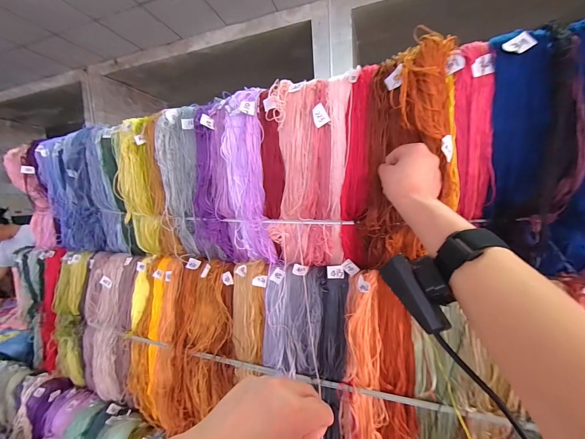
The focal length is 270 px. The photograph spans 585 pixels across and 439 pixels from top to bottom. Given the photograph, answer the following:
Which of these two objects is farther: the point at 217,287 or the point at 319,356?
the point at 217,287

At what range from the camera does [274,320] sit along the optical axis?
1.474 feet

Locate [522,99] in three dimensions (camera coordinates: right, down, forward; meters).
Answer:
(0.265, -0.138, 0.306)

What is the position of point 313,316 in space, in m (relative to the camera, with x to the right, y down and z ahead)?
(0.033, 0.157, 0.427)

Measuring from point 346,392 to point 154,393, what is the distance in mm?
409

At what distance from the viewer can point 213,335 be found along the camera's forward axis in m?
0.500

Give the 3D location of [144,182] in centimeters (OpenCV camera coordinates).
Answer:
(-30.2, -7.5, 54.2)

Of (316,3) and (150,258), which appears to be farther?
(316,3)

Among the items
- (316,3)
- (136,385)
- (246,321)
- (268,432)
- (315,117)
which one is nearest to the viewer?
(268,432)

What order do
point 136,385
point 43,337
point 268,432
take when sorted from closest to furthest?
point 268,432
point 136,385
point 43,337

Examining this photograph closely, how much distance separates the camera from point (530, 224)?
33.3cm

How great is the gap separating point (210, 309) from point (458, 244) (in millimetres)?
444

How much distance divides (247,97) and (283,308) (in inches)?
14.07

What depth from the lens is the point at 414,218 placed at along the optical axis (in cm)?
26.7

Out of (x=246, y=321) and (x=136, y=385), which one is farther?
(x=136, y=385)

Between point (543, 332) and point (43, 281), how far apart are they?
1028 millimetres

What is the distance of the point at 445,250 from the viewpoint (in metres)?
0.225

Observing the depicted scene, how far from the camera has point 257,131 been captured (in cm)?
43.7

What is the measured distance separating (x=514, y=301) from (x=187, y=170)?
0.496 metres

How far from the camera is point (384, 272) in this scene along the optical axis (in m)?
0.255

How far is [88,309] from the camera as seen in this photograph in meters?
0.635

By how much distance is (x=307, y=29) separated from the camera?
7.966 feet

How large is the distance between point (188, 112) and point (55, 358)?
75.0 centimetres
